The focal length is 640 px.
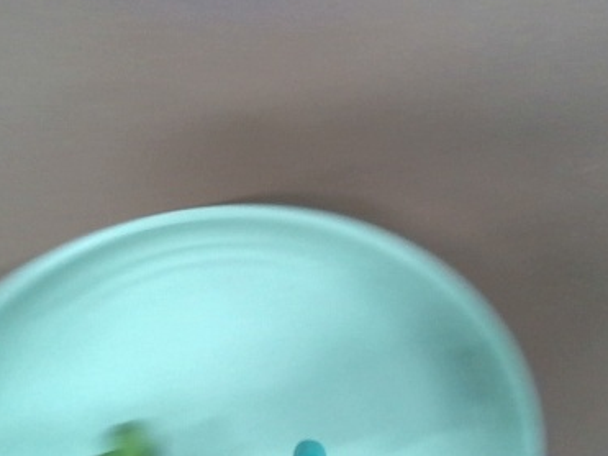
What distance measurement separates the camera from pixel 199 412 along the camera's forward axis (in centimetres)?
20.4

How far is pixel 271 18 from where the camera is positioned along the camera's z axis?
193 mm

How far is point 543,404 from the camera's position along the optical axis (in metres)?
0.232

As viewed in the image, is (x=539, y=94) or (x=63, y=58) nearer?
(x=63, y=58)

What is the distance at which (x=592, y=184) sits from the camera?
220mm

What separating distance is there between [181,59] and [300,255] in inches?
2.61

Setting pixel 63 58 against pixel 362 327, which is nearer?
pixel 63 58

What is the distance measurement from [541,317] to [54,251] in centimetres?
16.6

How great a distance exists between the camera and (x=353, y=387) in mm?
212

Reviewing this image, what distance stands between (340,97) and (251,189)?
3.9 cm

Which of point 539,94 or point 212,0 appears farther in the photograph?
point 539,94

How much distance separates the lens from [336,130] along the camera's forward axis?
0.201m

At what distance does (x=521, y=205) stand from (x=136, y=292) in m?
0.130

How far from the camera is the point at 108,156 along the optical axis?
191 millimetres

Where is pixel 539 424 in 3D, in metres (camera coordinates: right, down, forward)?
(0.091, 0.075, 0.233)

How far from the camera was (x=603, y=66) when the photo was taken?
0.701ft

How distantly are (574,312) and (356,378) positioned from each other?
0.282 ft

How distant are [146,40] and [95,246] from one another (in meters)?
0.061

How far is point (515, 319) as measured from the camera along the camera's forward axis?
224 mm

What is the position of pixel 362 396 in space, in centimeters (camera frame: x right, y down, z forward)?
(2.0, 5.8, 21.3)

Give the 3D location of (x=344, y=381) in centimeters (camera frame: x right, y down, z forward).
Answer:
(1.4, 5.2, 21.1)
